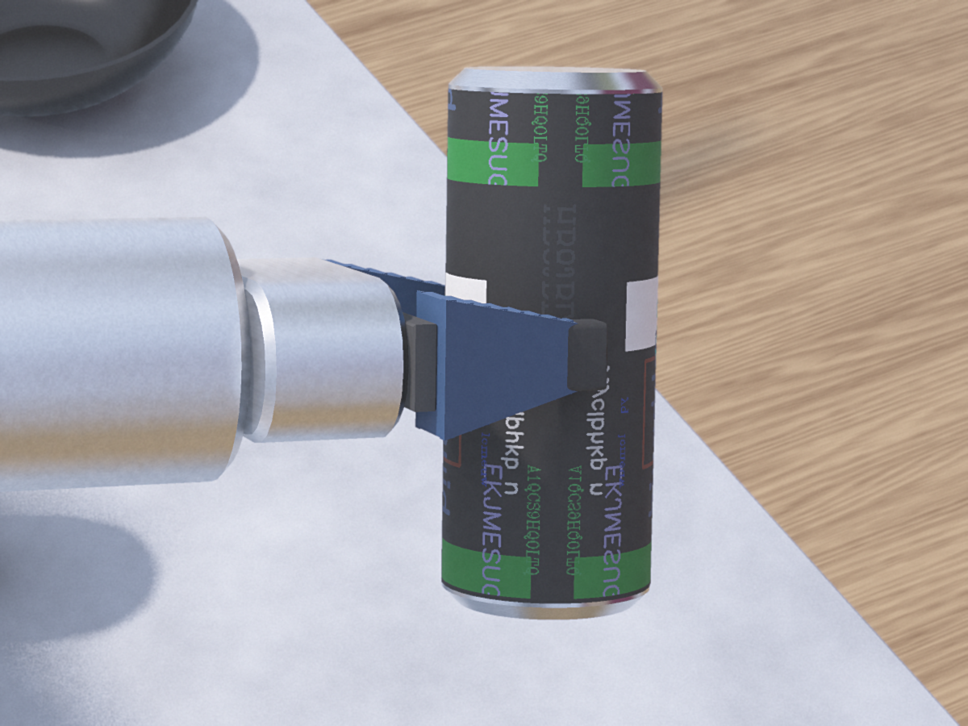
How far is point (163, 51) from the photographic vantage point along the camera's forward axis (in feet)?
4.15

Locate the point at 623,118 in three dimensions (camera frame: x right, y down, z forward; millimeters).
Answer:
(34, -59, 665)

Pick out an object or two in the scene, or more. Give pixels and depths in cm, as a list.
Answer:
- can [559, 254]: 66.4 cm

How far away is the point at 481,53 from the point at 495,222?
213.5 centimetres

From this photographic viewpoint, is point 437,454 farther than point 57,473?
Yes

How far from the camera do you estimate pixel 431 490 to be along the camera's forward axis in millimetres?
1100

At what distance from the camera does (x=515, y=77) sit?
664 millimetres

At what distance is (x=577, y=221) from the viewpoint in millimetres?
664

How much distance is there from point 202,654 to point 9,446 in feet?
1.37

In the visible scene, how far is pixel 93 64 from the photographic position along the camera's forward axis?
131.8 centimetres

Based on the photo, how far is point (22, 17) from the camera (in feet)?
4.42

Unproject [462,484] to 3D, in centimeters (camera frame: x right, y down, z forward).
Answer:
(-0.5, 3.0, 68.3)

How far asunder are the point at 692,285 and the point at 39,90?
4.340 feet

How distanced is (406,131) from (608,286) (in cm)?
62.9

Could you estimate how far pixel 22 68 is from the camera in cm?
131.5

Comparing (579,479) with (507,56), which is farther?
(507,56)

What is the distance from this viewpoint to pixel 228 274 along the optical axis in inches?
25.08

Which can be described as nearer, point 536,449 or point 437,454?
point 536,449
